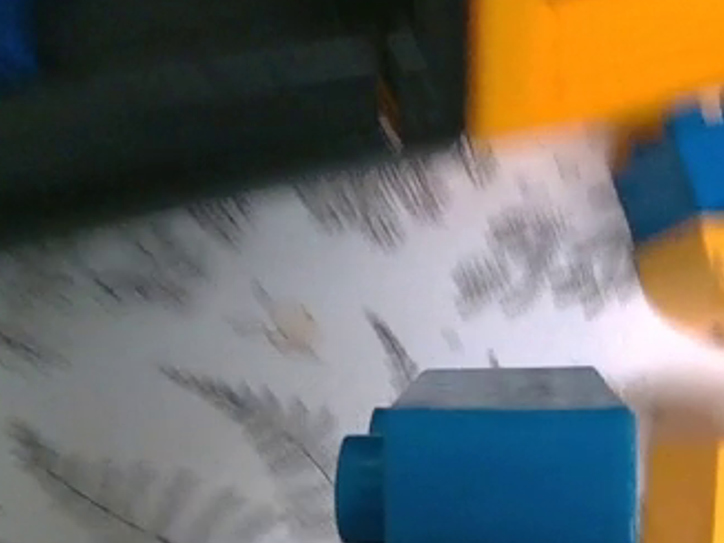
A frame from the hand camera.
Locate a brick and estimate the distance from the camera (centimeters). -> (508, 541), 6cm
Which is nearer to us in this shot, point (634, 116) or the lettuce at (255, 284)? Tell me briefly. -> I can't find the lettuce in this picture.
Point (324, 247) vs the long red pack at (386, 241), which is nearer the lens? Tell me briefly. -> I don't see any long red pack in this image.
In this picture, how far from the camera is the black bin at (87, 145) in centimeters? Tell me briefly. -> I'd estimate 14cm.
